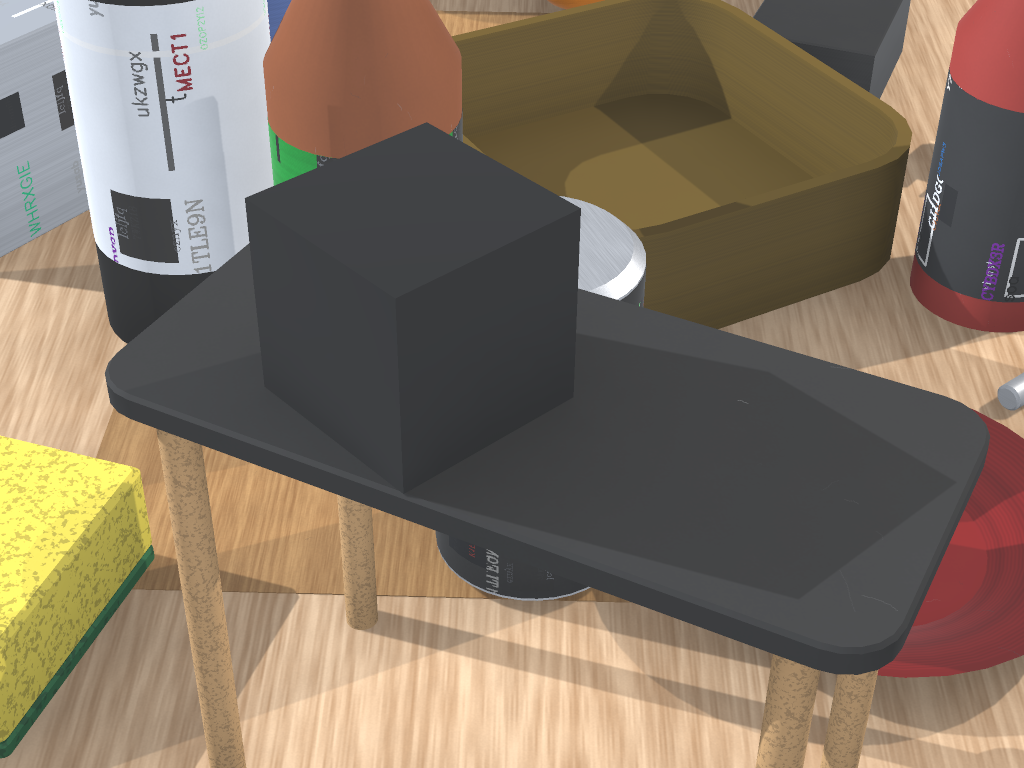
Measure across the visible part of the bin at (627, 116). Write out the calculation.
Real size ≈ 21.3 cm
Opposite edges: (489, 27), (872, 274)
Size in the image = √((872 − 489)² + (274 − 27)²) = 456 px
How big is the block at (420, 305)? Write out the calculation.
Real size ≈ 8.3 cm
Opposite edges: (263, 371), (579, 239)
Size in the image = √((579 − 263)² + (371 − 239)²) = 342 px
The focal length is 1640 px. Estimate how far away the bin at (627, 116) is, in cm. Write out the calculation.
Depth = focal length × real size ÷ size in the image = 1640 × 21.3 ÷ 456 = 76.6 cm
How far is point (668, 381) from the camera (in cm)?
39.9
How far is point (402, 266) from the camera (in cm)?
34.2
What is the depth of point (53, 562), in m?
0.500
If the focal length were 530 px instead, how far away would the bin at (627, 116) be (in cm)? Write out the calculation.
Depth = focal length × real size ÷ size in the image = 530 × 21.3 ÷ 456 = 24.8 cm
